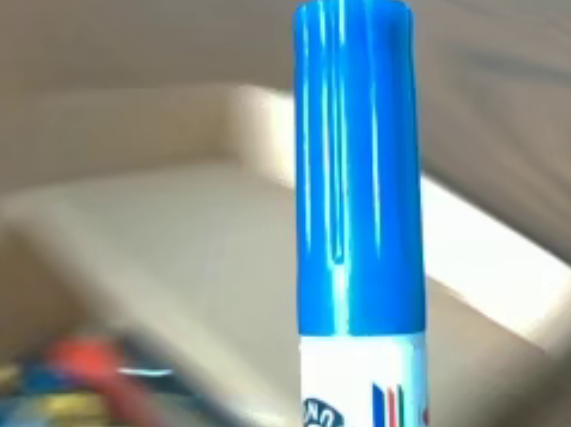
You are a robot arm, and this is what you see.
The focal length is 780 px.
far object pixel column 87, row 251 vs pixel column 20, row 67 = Pixel column 20, row 67
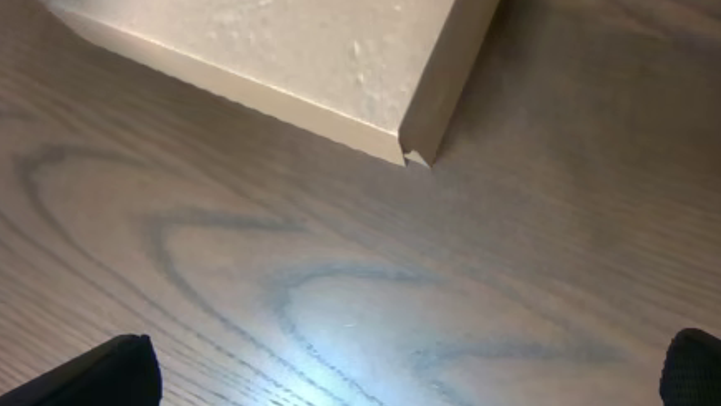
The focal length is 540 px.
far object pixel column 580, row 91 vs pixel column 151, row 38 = Pixel column 580, row 91
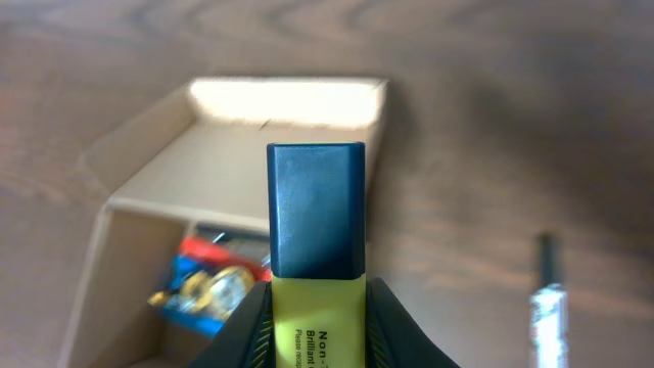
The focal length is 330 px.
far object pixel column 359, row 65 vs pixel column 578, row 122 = Pixel column 359, row 65
